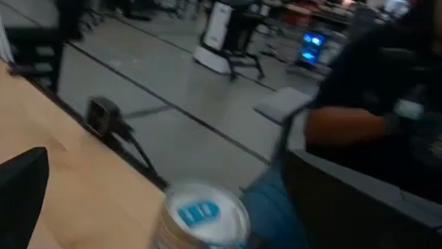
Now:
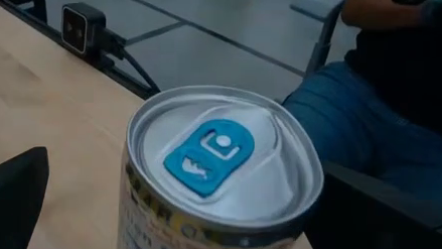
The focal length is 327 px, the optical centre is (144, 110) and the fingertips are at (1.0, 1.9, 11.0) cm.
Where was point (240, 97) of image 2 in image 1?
[217, 189]
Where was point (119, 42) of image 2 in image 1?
[128, 130]
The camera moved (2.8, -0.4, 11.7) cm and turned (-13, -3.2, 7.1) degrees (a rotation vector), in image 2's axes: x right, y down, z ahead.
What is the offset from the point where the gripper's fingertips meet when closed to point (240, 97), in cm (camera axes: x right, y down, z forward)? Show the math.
In image 1: (217, 189)
Lens distortion: small
Without the rotation = (217, 189) rotated by (13, 3.2, -7.1) degrees = (239, 104)
Disparity in y = 104 - 97 = 7 px, too small to triangulate
Depth ≈ 10.0 cm
Right of the camera = (x - centre x) * depth / focal length = (240 - 144) * 10.0 / 327 = 2.9 cm
Down from the camera = (y - centre y) * depth / focal length = (97 - 110) * 10.0 / 327 = -0.4 cm
Offset = (right, down, depth) - fingertips = (2.9, -0.4, 10.0) - (1.0, 1.9, 11.0) = (1.9, -2.3, -1.0) cm
Between the fingers? no
